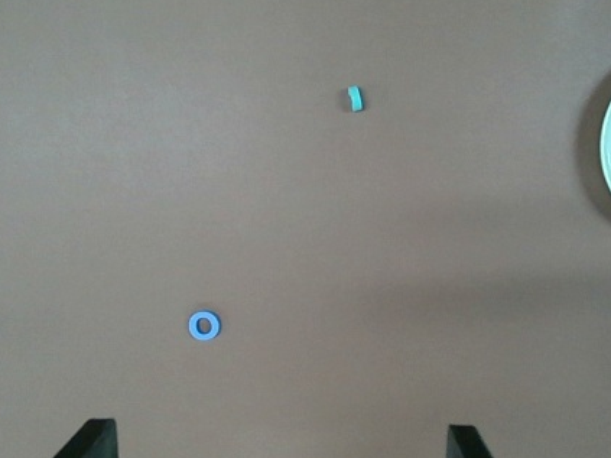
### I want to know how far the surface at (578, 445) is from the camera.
61.6 cm

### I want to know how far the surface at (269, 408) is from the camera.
62.0 cm

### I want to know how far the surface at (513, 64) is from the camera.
56.7 cm

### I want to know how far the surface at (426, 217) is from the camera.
58.9 cm

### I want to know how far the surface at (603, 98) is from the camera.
56.8 cm

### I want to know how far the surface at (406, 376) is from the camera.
61.1 cm

